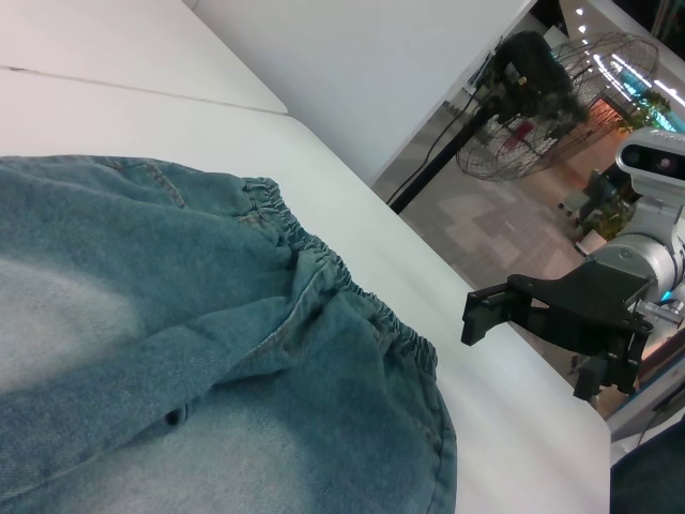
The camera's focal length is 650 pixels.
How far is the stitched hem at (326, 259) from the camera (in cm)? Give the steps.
Actual span ~ 21.7 cm
Opposite edges: (248, 178), (435, 373)
Span in pixels = sqrt((435 - 248)**2 + (373 - 178)**2) = 270 px
Depth = focal length * actual span / span in pixels = 650 * 21.7 / 270 = 52.2 cm
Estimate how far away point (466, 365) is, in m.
0.626
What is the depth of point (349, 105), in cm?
91.7
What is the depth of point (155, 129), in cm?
57.0
